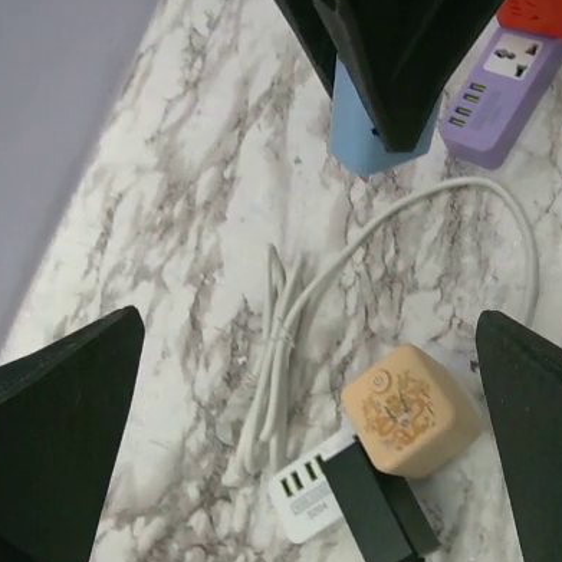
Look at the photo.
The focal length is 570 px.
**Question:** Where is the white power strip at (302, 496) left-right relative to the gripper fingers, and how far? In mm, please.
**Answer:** 15 millimetres left

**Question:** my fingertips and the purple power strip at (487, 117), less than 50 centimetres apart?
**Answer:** Yep

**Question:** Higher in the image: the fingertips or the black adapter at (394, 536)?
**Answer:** The fingertips

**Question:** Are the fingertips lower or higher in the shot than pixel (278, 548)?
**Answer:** Higher

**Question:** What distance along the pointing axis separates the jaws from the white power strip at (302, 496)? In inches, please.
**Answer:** About 1.5 inches

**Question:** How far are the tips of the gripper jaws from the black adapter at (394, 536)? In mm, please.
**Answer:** About 216 millimetres

